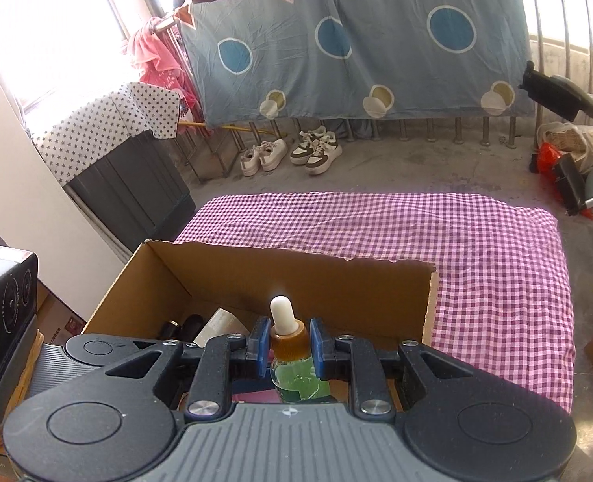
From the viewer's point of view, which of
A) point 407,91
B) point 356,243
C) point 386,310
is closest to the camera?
point 386,310

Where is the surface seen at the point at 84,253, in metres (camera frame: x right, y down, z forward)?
(-0.726, 0.034, 0.824)

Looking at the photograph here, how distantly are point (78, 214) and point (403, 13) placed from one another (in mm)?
1400

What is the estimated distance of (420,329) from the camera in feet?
0.716

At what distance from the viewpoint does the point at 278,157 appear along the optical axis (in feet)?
4.832

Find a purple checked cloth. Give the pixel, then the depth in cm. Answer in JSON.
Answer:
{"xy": [490, 280], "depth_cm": 24.9}

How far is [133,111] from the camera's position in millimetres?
932

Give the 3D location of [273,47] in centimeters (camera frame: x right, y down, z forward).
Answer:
(-10.1, -89.6, 115.8)

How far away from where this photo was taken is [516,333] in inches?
8.07

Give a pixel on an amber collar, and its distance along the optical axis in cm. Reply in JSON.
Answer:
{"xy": [289, 339], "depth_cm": 13.2}

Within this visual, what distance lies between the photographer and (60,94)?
104.3cm

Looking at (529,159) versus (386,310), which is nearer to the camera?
(386,310)

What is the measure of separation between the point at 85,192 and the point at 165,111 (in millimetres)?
490

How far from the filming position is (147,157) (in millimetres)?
1078

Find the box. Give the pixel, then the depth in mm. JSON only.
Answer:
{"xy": [293, 276], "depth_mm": 233}

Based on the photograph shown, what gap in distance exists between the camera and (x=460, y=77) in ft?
3.094

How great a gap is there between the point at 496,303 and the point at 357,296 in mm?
148

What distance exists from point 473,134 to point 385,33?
61.4cm

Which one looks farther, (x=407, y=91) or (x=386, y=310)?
(x=407, y=91)

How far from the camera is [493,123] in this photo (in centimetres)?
107.7
